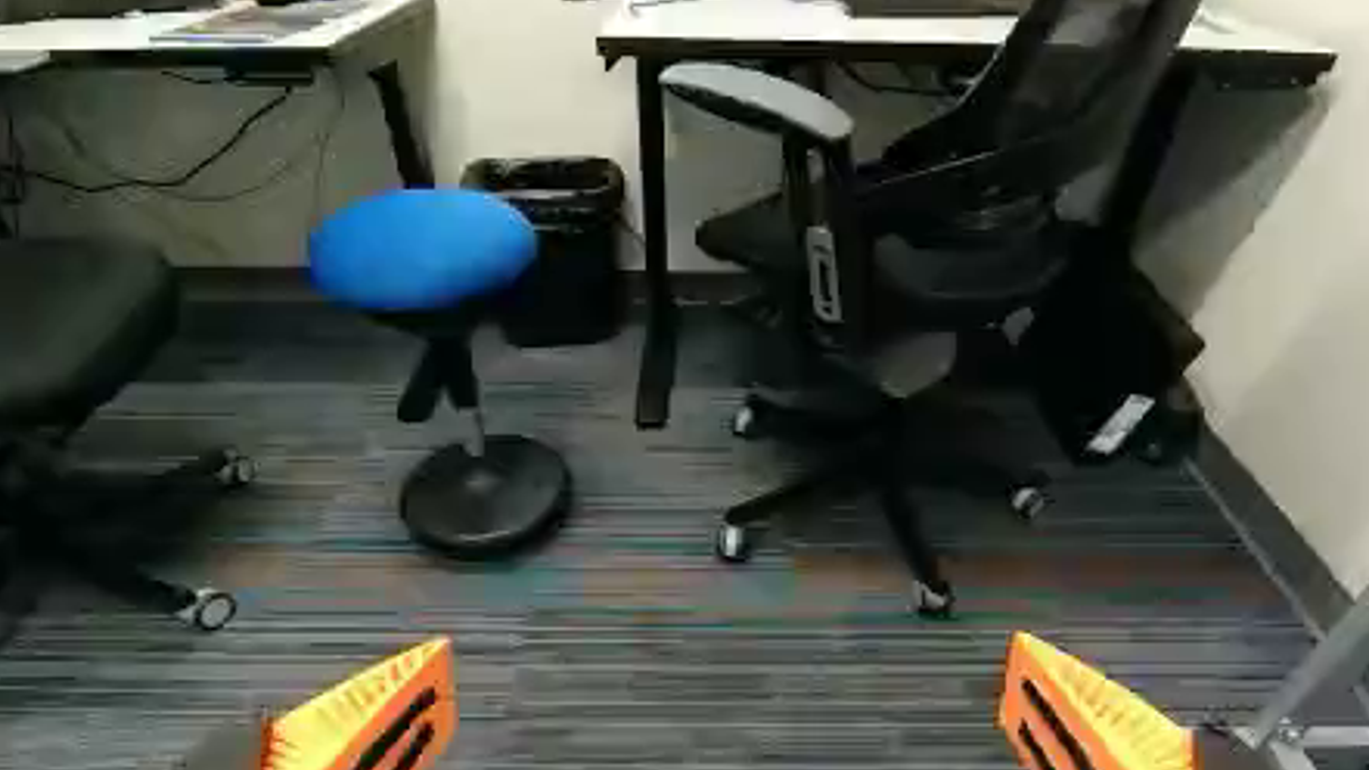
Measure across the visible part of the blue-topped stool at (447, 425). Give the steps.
True size ≈ 60.8 cm
Edges: (414, 191), (466, 557)
Apparent size = √((466 − 414)² + (557 − 191)²) = 370 px
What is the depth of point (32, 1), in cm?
147.2
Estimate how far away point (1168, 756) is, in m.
0.134
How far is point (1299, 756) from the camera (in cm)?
96.4
